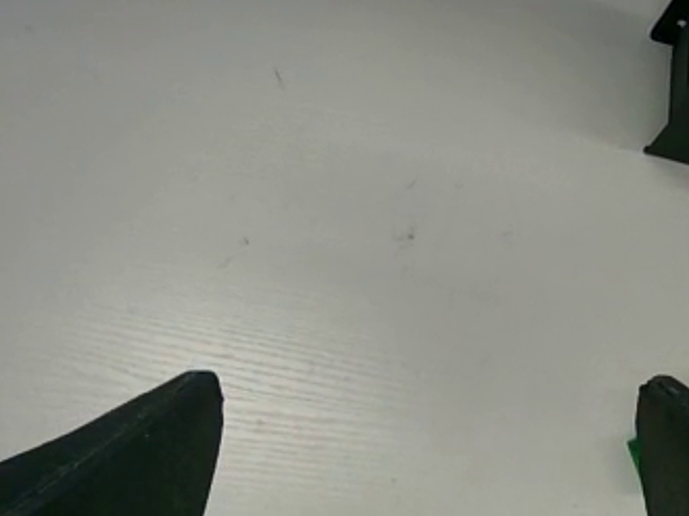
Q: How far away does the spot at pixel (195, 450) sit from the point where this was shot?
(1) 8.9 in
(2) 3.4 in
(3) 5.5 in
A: (3)
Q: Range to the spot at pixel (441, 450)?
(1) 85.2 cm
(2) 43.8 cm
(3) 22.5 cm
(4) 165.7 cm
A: (2)
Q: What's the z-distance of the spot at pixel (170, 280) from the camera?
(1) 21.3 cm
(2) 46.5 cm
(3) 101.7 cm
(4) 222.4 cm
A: (2)
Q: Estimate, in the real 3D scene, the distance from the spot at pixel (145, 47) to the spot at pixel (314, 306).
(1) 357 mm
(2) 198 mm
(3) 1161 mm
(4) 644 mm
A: (2)
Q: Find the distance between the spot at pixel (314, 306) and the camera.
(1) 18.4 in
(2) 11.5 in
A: (1)
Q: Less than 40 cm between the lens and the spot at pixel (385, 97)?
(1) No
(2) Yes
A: (1)
